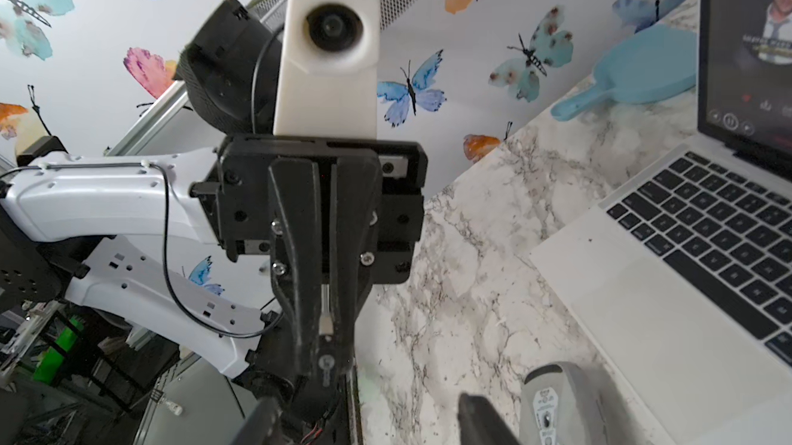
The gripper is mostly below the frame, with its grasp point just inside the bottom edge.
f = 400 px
required lateral move for the silver laptop: right
the silver laptop along-axis offset from fingertips (meters): 0.20
